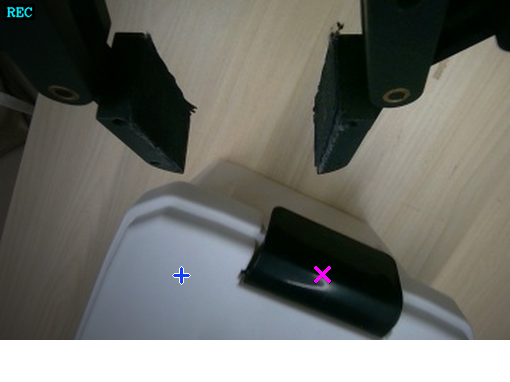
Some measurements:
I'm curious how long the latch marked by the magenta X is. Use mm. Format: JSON {"result_mm": 68}
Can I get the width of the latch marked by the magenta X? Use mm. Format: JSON {"result_mm": 37}
